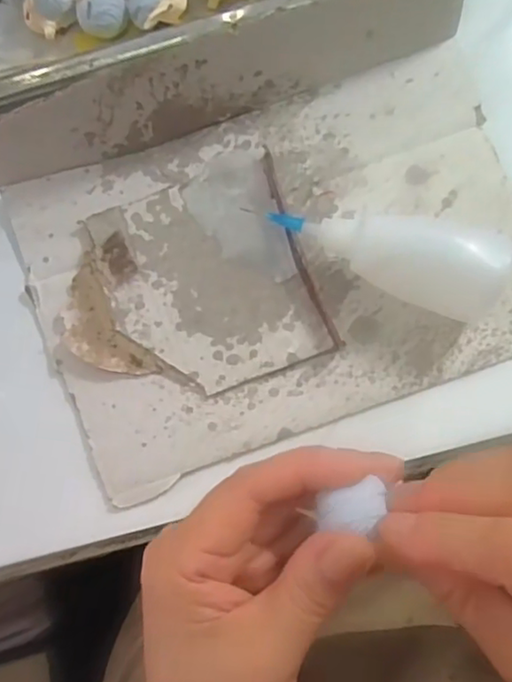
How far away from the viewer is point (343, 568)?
198mm

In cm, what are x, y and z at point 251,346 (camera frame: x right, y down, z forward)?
(-0.2, 0.3, 29.3)

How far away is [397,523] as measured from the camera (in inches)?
7.74

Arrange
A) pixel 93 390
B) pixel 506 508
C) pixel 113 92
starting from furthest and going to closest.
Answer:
pixel 93 390, pixel 113 92, pixel 506 508

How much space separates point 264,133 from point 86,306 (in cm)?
12.1

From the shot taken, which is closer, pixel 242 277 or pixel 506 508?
pixel 506 508

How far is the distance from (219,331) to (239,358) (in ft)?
0.053

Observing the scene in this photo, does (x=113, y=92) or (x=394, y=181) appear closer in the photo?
(x=113, y=92)

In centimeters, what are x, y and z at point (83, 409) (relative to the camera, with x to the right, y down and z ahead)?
(-8.2, 3.3, 29.5)

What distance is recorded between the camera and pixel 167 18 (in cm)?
29.6

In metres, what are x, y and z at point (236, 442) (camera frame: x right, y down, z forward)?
(-0.009, 0.048, 0.292)

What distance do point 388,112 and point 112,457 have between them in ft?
0.697

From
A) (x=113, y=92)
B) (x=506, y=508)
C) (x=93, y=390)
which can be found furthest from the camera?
(x=93, y=390)

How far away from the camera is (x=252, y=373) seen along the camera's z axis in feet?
0.958

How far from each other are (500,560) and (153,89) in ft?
0.746

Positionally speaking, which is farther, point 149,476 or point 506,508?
point 149,476

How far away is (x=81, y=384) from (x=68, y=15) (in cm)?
18.3

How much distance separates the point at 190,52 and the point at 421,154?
0.394ft

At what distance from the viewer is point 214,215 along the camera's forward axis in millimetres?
298

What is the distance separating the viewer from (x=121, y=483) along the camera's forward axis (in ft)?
0.955

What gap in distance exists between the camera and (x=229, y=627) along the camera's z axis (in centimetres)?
20.2

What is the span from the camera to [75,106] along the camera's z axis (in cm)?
26.5

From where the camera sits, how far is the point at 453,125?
0.990 ft
